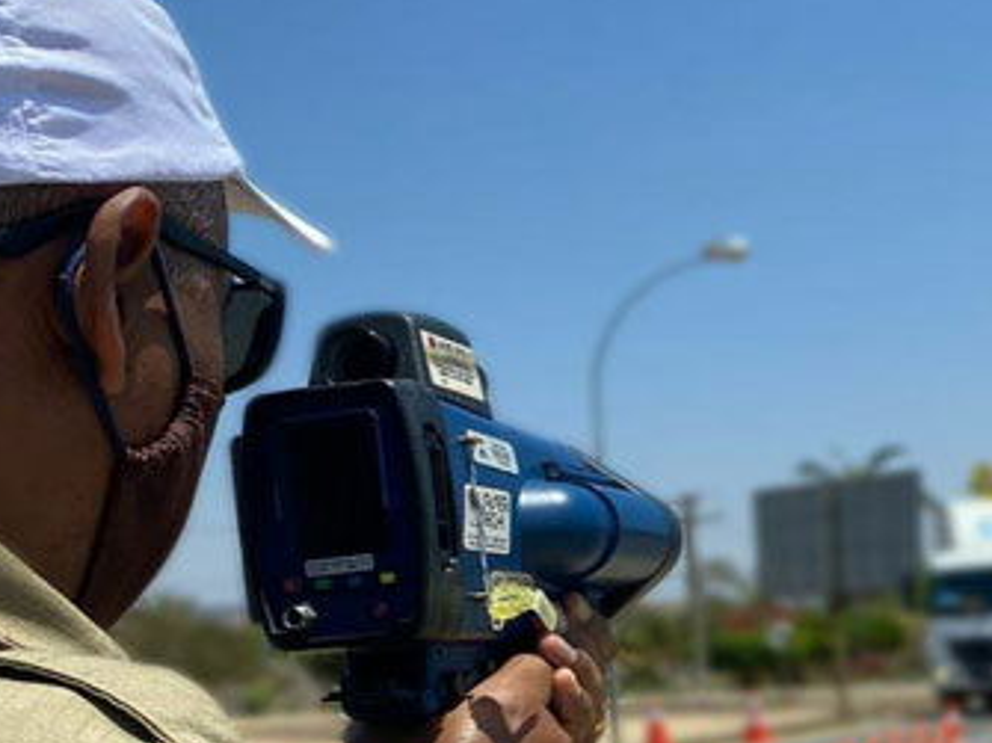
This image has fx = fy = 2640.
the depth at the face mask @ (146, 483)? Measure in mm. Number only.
1112

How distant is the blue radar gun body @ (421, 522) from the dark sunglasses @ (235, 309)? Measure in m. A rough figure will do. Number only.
0.12

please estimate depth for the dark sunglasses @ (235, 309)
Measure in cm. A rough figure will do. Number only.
114

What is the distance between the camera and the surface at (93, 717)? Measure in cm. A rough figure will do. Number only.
102

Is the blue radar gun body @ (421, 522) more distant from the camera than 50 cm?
yes

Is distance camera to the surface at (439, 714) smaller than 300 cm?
yes

